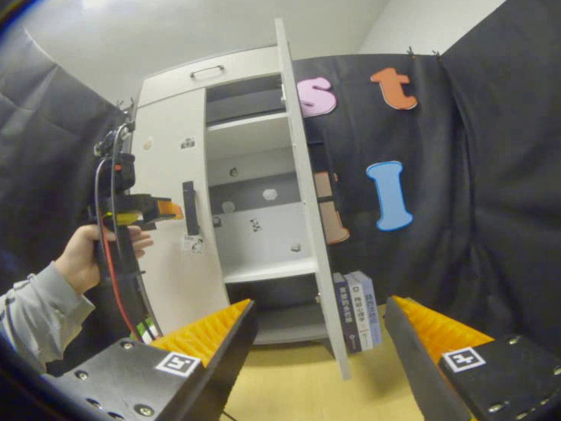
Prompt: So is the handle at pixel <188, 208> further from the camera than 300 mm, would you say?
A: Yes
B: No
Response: A

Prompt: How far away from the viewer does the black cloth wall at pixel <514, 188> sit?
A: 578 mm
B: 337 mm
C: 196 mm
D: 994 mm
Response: A

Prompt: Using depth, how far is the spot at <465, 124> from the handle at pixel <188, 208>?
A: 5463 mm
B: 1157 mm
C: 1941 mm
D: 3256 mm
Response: B

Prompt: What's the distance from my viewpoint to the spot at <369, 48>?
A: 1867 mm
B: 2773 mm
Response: A

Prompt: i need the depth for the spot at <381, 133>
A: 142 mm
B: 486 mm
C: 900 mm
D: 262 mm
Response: C

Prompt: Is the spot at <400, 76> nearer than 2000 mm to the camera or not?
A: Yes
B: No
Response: A

